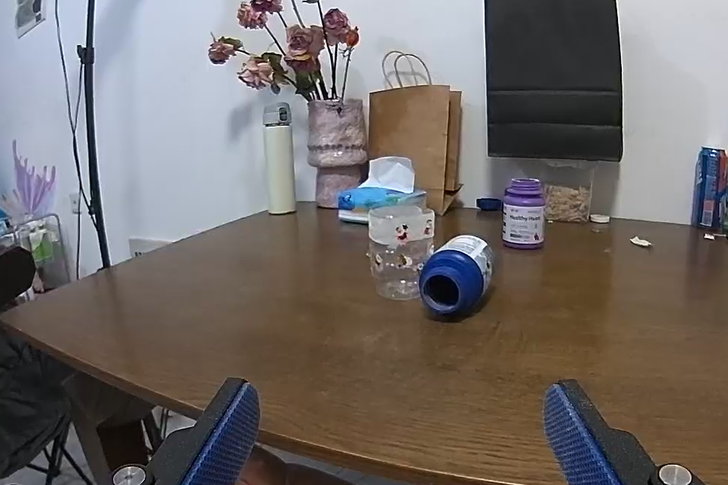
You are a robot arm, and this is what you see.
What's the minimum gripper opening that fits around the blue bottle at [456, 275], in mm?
63 mm.

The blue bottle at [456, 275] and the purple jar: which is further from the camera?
The purple jar.

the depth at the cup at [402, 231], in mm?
454 mm.

